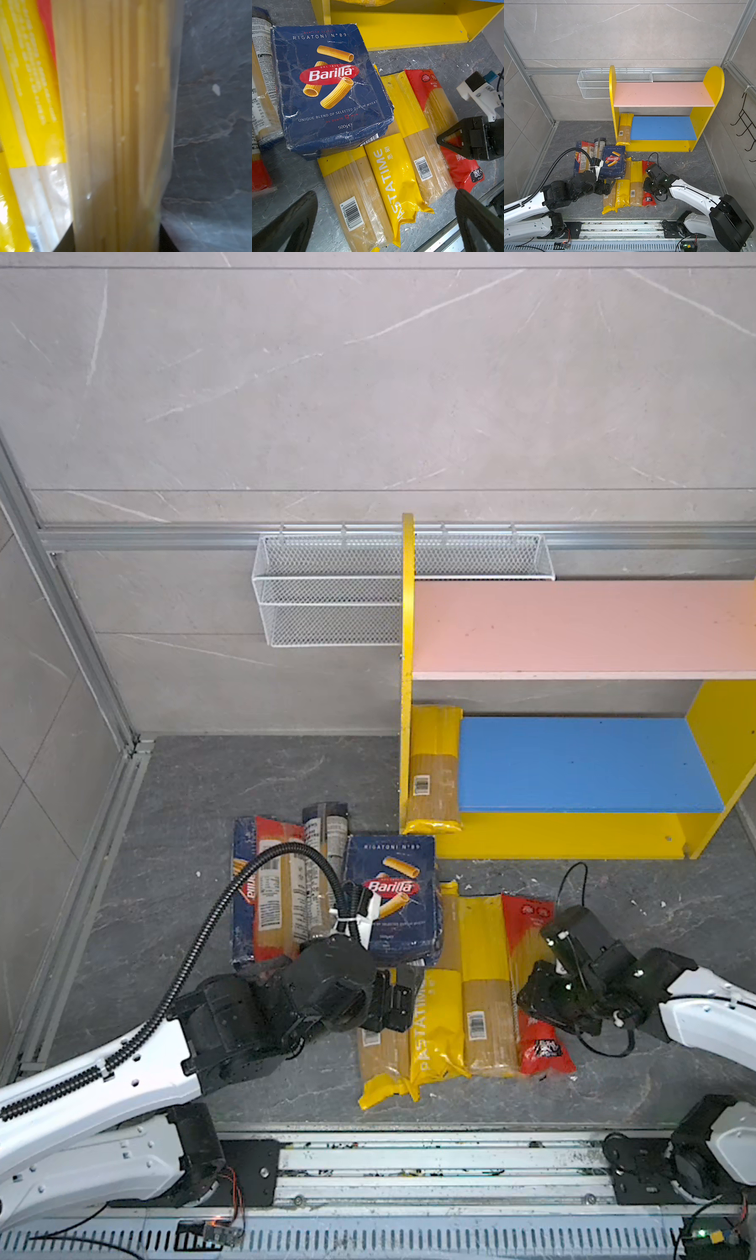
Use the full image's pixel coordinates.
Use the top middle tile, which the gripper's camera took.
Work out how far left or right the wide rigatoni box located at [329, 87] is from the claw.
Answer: Left 8.3 cm.
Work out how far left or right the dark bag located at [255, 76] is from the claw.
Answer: Left 21.4 cm.
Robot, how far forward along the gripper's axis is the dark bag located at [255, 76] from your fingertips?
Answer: Approximately 17.9 cm.
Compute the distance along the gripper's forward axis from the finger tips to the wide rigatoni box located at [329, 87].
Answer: Approximately 14.9 cm.
